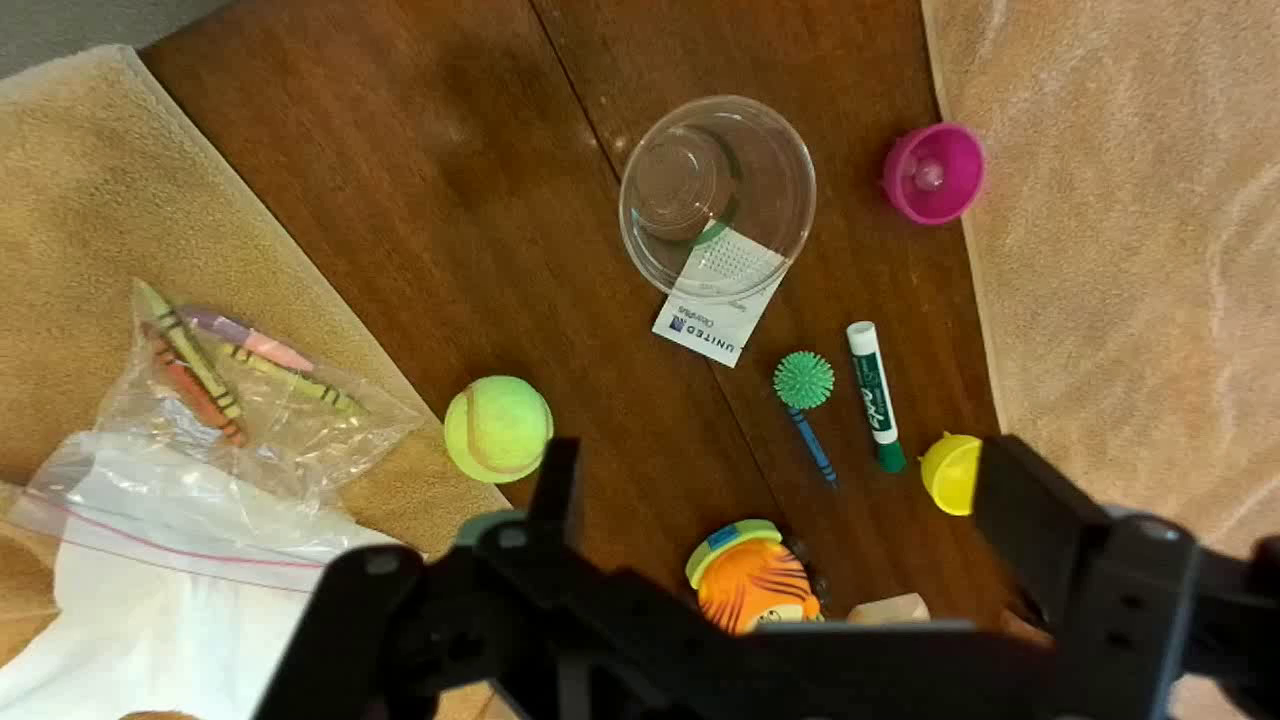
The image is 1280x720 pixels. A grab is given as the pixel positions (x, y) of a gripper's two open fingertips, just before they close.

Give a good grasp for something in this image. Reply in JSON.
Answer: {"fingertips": [[428, 423], [565, 416]]}

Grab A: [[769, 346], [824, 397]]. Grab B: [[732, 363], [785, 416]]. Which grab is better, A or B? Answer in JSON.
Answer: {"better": "A", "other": "slips"}

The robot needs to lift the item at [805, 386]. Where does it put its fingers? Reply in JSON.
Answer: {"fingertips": [[766, 403], [827, 342]]}

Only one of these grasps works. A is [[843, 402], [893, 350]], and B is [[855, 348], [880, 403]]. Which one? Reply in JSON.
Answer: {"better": "A", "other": "too_narrow"}

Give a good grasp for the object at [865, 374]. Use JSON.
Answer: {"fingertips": [[849, 409], [897, 389]]}

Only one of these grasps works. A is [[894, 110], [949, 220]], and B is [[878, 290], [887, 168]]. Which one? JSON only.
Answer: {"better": "A", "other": "finger_hits_object"}

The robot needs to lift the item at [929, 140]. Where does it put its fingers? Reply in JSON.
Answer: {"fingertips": [[900, 233], [942, 105]]}

